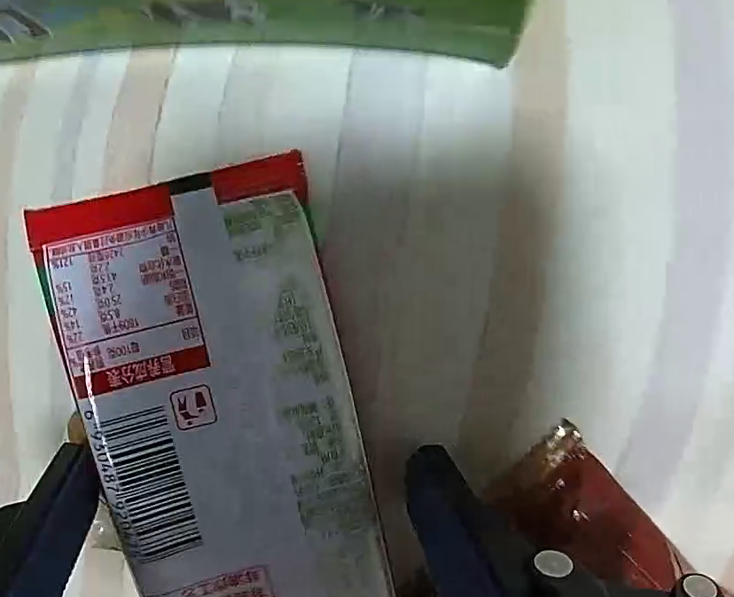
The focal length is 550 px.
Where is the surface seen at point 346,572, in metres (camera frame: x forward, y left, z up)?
(0.101, 0.002, -0.055)

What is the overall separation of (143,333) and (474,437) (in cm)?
7.1

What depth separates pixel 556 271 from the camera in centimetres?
11.0

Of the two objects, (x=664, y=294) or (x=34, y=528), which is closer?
(x=34, y=528)

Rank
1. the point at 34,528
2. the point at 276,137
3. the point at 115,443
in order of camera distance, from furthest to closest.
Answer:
the point at 276,137
the point at 115,443
the point at 34,528

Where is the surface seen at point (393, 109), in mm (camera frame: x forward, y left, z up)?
(114, -7, 41)

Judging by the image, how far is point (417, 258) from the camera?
11.5 centimetres

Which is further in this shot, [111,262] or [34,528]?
[111,262]

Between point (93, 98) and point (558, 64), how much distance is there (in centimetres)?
11.5

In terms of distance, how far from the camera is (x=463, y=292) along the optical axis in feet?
0.372

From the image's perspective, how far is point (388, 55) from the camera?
0.115 metres

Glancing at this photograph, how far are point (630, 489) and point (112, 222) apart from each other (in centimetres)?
12.0

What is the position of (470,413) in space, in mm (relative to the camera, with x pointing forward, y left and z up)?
(114, -23, -24)

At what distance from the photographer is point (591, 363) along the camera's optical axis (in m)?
0.109

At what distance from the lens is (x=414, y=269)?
0.115m

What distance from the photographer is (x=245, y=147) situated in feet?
0.391

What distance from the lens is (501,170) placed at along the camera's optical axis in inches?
4.40

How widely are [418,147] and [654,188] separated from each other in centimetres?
5.3

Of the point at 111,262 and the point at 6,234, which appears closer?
the point at 111,262

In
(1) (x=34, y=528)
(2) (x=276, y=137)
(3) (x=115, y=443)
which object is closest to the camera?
(1) (x=34, y=528)

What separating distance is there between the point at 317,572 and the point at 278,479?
2.2 centimetres

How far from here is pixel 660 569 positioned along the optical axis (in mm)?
105

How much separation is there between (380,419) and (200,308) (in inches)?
1.81
